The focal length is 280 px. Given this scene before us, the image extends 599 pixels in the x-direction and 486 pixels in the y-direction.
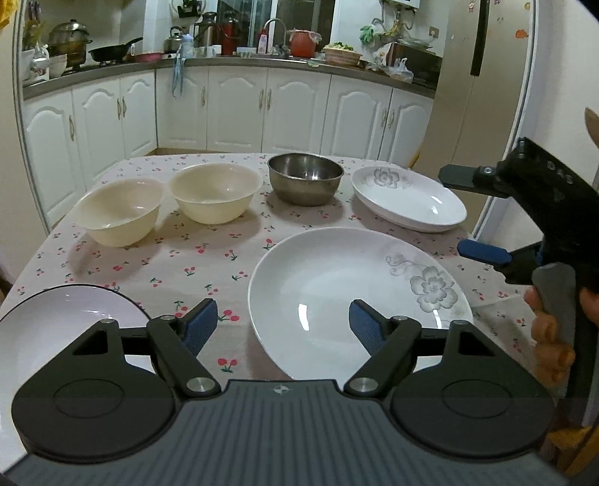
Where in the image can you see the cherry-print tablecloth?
[209, 258]

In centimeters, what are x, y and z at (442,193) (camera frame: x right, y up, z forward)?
(23.0, 7.4, 37.1)

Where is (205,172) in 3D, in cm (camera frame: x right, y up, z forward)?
(-9.7, 8.3, 31.1)

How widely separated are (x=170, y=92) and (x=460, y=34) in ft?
5.254

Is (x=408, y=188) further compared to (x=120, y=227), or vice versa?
(x=408, y=188)

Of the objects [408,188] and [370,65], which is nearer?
[408,188]

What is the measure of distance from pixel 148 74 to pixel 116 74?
265 mm

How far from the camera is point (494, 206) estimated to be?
19.54 inches

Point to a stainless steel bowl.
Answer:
(305, 182)

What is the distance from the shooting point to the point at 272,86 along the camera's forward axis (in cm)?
149.4

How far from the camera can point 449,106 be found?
0.915m

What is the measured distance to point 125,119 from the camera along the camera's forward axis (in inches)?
46.59

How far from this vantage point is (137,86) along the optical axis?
1.172 meters

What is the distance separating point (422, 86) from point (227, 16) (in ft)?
4.878

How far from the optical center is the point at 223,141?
68.51 inches

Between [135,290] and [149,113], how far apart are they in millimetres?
1556

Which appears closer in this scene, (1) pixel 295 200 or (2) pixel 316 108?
(1) pixel 295 200

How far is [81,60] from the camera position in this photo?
0.890 metres

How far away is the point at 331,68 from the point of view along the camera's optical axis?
1.348 m
